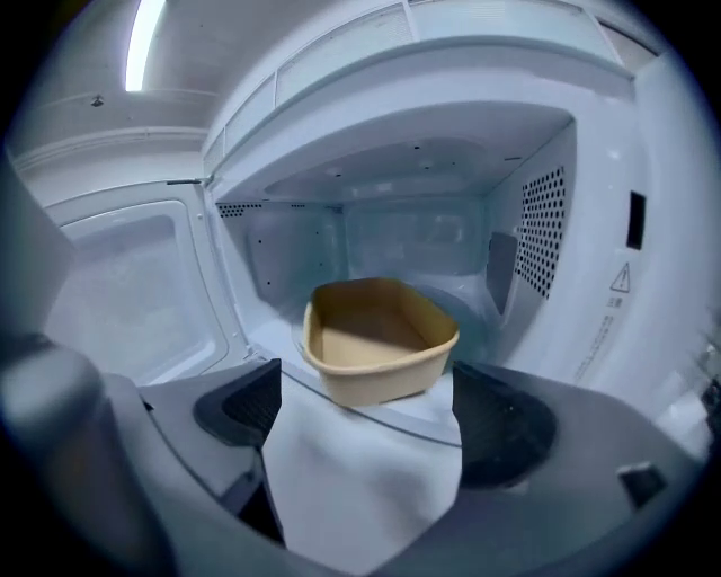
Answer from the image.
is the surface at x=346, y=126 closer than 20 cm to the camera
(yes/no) yes
